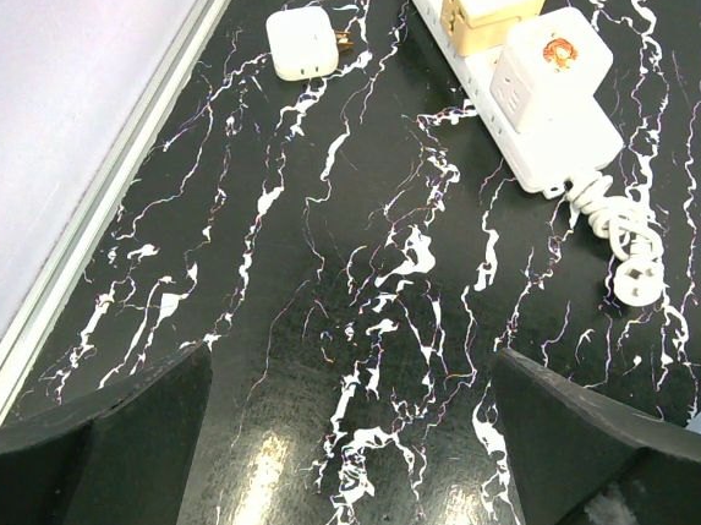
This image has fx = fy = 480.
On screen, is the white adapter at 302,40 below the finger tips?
no

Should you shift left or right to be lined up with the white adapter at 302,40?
left

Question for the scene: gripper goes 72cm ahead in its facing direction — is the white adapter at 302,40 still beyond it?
no

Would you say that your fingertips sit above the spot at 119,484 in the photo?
yes

